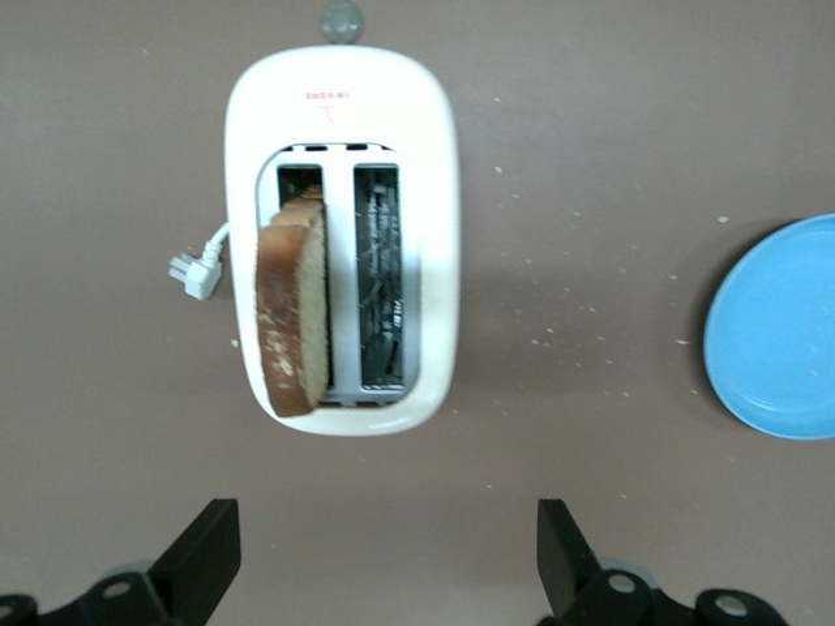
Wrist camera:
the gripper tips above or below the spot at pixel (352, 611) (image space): above
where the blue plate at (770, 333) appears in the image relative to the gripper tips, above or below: above
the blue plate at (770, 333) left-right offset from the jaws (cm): 31.6 to the right
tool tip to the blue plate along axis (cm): 28.0
